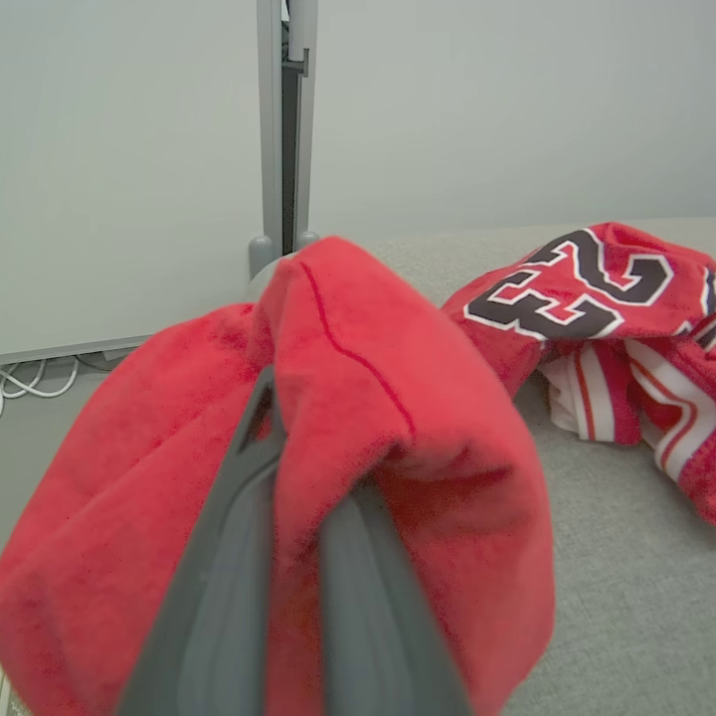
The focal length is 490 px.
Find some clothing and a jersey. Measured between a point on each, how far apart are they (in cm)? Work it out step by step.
Clothing: at (398, 414), depth ≈ 6.6 cm
Jersey: at (676, 364), depth ≈ 22.0 cm
Difference in the image plane ≈ 16.1 cm
Depth difference = 22.0 - 6.6 = 15.4 cm
Total distance = √(difference in the image plane² + depth difference²) = √(16.1² + 15.4²) = 22.3 cm
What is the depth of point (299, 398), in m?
0.073
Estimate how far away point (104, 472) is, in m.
0.108
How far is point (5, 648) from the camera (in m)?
0.094
